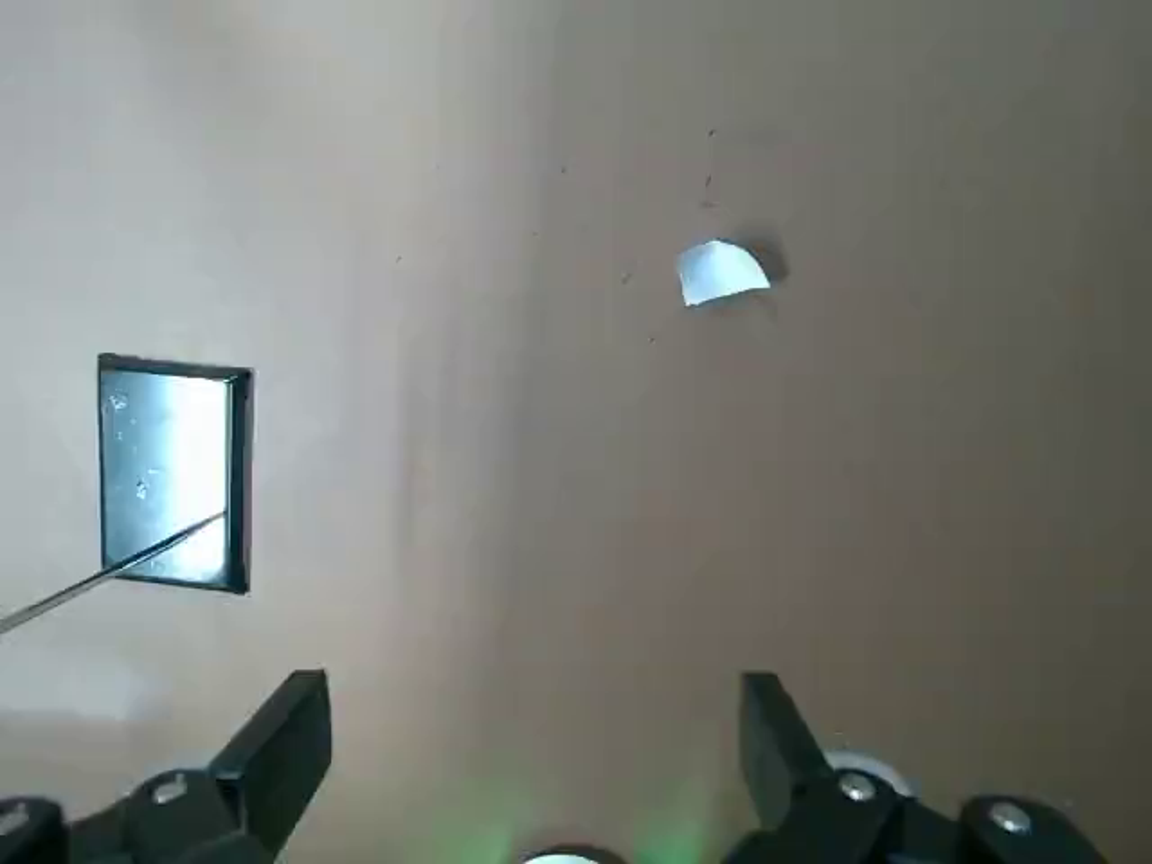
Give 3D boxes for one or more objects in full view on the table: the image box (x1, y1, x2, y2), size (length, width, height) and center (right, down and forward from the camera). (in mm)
1. white paper scrap: [679, 239, 770, 306]; [63, 46, 24]; [117, -132, 565] mm

